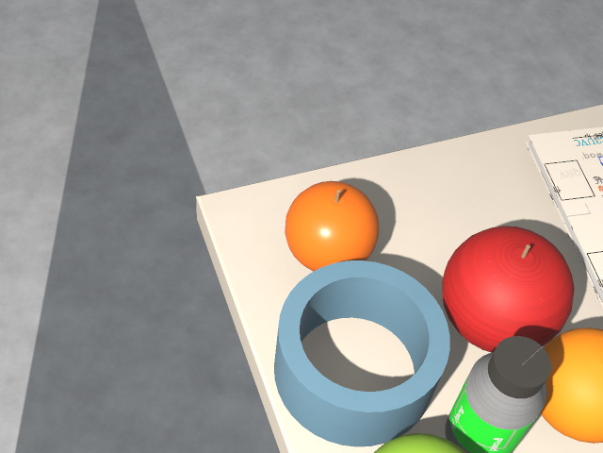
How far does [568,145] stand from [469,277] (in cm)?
19.8

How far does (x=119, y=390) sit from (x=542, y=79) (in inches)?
43.67

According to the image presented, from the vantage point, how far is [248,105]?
1780mm

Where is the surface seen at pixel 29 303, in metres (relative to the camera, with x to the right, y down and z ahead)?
(-0.454, 0.128, 1.470)

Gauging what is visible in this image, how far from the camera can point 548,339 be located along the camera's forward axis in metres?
0.531

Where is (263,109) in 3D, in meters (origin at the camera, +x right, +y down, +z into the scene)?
(-0.077, -0.235, 1.776)

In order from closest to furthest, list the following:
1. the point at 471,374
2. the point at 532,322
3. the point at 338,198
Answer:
the point at 471,374, the point at 532,322, the point at 338,198

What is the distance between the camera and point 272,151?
1711 millimetres

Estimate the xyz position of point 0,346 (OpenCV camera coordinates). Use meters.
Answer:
(-0.486, 0.194, 1.418)

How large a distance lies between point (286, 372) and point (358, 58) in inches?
57.45

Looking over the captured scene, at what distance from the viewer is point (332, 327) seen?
56.7 centimetres

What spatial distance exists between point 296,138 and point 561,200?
1.131 meters

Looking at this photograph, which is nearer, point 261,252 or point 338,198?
point 338,198

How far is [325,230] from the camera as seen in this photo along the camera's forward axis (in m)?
0.549

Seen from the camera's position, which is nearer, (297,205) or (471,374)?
(471,374)

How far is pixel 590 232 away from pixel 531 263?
0.122 metres

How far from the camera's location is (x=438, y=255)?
608mm

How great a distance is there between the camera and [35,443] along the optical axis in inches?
52.27

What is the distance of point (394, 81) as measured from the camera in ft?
6.080

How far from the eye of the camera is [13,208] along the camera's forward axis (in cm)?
158.4

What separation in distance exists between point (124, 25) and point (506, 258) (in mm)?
1529

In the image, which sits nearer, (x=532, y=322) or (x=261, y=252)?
(x=532, y=322)

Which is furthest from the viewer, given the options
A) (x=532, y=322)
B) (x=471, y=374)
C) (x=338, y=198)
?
(x=338, y=198)
